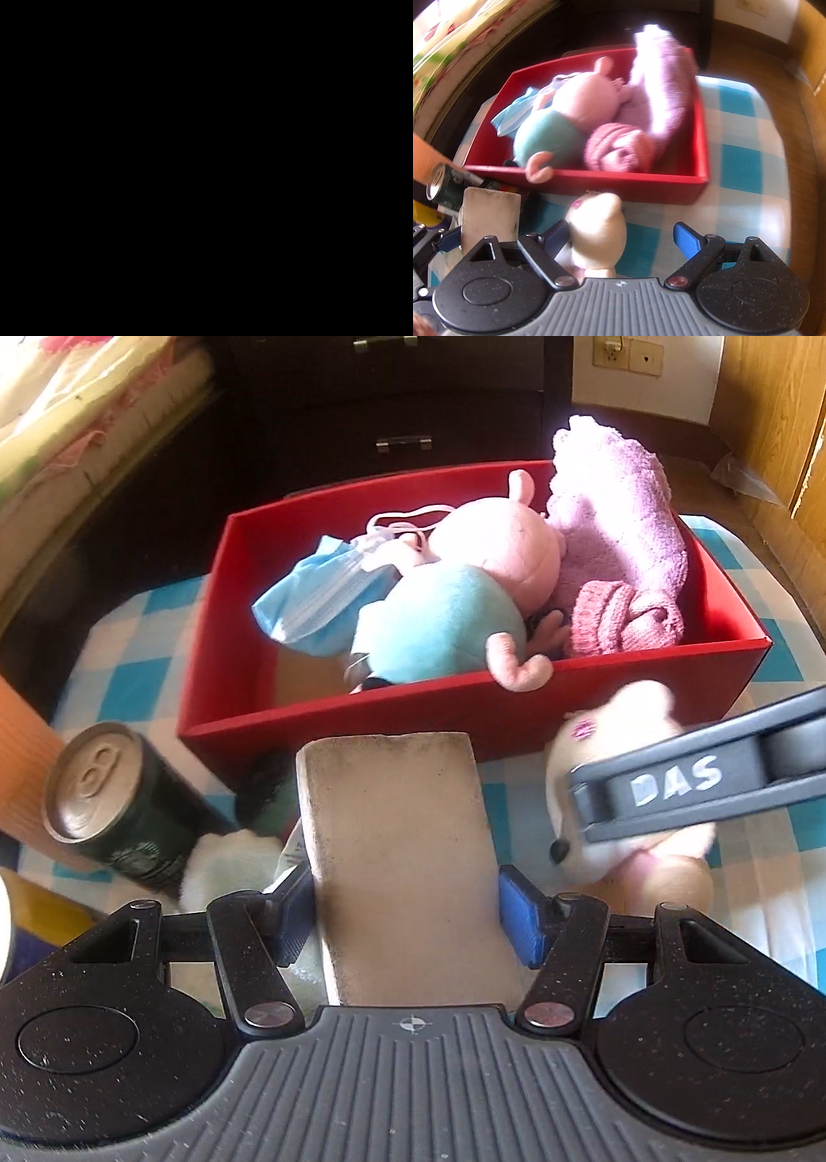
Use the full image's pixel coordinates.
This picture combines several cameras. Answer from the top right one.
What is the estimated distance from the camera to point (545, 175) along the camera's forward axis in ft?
0.48

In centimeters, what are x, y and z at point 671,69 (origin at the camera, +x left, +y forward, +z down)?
(-4.5, 14.7, -9.7)

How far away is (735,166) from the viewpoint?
19.0cm

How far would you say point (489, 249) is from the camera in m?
0.07

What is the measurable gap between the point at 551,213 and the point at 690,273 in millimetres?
185

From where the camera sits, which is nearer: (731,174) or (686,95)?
(686,95)

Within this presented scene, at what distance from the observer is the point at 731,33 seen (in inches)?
24.68

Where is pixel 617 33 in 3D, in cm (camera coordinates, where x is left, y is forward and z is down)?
(1.3, 56.5, -54.2)

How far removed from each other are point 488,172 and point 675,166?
0.20 m

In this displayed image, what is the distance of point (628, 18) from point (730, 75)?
433 mm

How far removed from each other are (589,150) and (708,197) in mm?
127

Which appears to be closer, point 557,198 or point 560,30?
point 557,198

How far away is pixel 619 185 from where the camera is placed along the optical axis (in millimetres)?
153

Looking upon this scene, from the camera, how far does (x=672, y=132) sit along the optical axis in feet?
0.53

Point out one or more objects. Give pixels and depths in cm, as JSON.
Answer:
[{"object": "sponge block", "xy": [491, 217], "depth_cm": 14.0}, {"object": "cream plush toy", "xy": [599, 227], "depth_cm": 11.5}, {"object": "checked cloth", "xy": [749, 168], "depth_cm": 18.5}]

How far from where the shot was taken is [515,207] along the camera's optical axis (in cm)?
15.3

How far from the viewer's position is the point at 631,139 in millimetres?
140

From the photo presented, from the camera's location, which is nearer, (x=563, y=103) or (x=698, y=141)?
(x=698, y=141)
